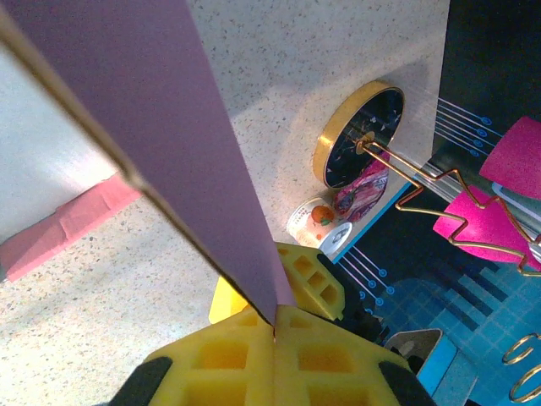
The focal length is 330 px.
measured depth of point 291,94 (cm) = 32
Euclidean point 40,376–point 309,236 (cm) = 35
depth reading for point 146,342 (cm) = 44
